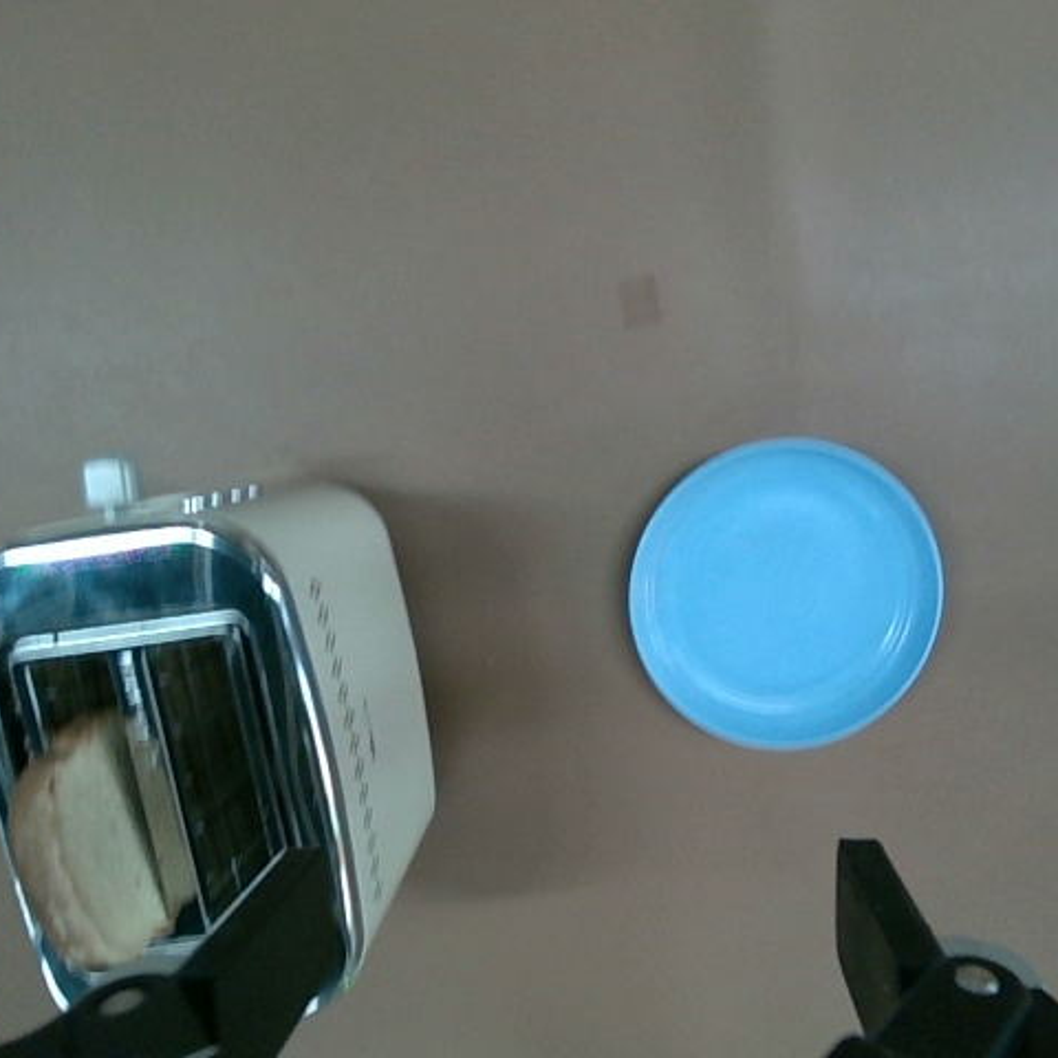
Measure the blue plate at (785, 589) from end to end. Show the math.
Physical size: about 19.8 cm
Opposite edges: (631, 594), (942, 594)
Apparent size = 942 - 631 = 311 px
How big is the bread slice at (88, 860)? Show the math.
Physical size: about 9.7 cm
Opposite edges: (53, 740), (119, 962)
Apparent size = sqrt((119 - 53)^2 + (962 - 740)^2) = 232 px
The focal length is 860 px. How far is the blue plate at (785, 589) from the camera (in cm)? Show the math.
Depth = focal length * physical size / apparent size = 860 * 19.8 / 311 = 54.8 cm
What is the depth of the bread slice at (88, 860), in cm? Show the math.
Depth = focal length * physical size / apparent size = 860 * 9.7 / 232 = 36.0 cm
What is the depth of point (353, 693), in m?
0.43
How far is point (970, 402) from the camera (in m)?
0.54
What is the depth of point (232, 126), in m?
0.51
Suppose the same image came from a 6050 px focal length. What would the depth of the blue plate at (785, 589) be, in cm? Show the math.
Depth = focal length * physical size / apparent size = 6050 * 19.8 / 311 = 385.2 cm
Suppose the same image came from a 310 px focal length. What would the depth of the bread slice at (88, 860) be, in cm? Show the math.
Depth = focal length * physical size / apparent size = 310 * 9.7 / 232 = 13.0 cm
